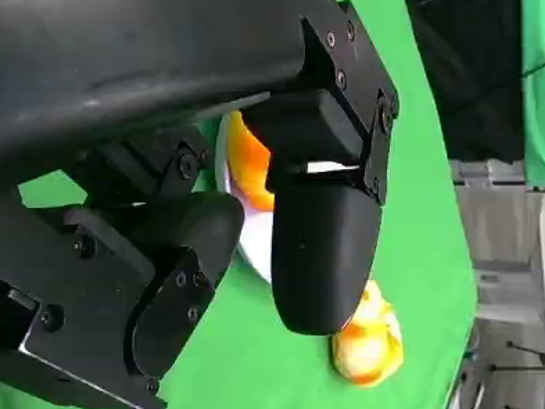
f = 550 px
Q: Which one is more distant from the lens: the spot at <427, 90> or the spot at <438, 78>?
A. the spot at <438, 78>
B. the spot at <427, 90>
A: A.
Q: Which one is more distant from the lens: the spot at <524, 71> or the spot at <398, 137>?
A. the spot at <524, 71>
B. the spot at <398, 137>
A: A.
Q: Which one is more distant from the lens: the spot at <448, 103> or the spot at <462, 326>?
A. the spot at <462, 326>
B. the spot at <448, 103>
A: B.
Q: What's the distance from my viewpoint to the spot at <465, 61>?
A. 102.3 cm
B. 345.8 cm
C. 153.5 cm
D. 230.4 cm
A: A.
